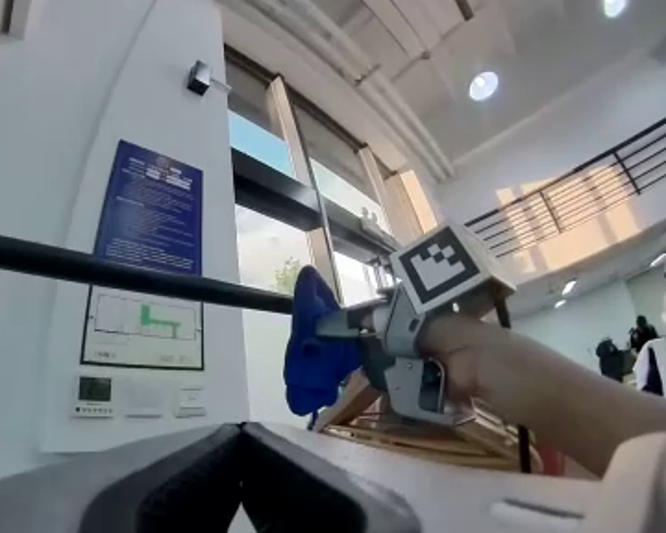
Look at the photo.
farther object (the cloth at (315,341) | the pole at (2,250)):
The cloth
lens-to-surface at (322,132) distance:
357.4 centimeters
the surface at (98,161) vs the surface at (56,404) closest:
The surface at (56,404)
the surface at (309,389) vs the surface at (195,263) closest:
The surface at (309,389)
